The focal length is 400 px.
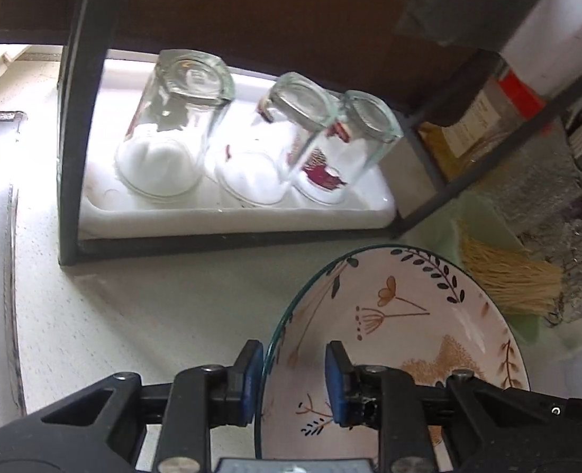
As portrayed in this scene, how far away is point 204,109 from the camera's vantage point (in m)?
0.221

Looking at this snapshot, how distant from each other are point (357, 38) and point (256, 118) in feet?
0.296

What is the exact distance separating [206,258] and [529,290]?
29.4 centimetres

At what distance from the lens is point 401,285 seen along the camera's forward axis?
195 mm

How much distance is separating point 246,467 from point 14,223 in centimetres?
21.9

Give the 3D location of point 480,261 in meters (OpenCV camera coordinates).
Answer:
(0.170, 0.020, 0.330)

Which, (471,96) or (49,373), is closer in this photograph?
(49,373)

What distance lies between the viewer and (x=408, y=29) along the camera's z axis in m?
0.168

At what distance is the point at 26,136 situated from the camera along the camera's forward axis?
228mm

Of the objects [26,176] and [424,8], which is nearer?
[424,8]

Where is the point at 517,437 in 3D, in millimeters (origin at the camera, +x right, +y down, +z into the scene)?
(44, 38, 60)

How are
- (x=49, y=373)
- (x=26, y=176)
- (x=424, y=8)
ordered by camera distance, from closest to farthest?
(x=424, y=8), (x=49, y=373), (x=26, y=176)

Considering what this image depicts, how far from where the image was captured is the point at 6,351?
0.543 ft

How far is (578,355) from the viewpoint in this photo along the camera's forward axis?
0.451m

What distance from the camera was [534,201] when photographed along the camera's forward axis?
0.383 metres

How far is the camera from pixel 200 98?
0.685 feet

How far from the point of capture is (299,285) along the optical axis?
284mm

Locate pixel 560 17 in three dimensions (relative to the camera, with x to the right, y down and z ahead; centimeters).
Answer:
(16.3, -13.8, 17.4)

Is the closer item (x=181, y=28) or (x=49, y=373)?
(x=49, y=373)

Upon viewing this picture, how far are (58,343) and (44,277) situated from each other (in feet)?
0.130

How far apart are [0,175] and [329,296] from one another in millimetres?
219

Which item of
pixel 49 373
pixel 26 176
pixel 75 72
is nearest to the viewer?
pixel 75 72

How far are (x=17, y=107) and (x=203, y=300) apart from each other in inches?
8.02
